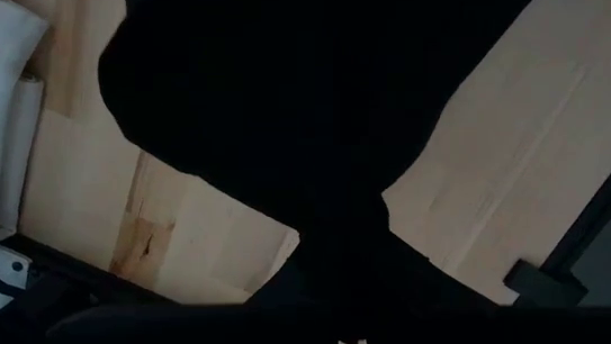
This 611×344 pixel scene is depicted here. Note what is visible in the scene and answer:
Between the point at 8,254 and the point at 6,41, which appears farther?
the point at 8,254

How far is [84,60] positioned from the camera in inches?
11.39

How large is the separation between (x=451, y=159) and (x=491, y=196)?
4.3cm

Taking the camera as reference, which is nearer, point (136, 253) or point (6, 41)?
point (6, 41)

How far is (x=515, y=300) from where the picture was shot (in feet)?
0.980

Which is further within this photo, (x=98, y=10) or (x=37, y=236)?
(x=37, y=236)

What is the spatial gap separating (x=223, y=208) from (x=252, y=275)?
6.8 cm

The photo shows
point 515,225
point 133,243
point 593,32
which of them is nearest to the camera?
point 593,32

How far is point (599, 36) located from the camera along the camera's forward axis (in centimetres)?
23.2

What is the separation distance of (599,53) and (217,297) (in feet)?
1.168

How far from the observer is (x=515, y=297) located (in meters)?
0.296

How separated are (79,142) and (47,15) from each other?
0.327 feet

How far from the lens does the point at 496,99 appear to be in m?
0.253

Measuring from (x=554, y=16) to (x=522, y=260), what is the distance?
0.596 ft

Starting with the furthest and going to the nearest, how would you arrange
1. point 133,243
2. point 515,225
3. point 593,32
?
point 133,243, point 515,225, point 593,32

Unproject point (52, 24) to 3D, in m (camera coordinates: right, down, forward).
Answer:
(-0.195, -0.114, 0.284)

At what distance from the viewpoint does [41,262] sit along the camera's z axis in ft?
1.085

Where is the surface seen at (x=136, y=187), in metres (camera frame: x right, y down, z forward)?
(-0.145, 0.013, 0.317)

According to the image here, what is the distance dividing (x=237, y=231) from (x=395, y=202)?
5.32 inches

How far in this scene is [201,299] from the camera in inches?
13.52

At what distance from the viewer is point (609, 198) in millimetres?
261

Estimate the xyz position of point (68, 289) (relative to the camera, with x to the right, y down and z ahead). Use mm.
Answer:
(-204, 101, 318)

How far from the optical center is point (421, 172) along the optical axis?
277mm
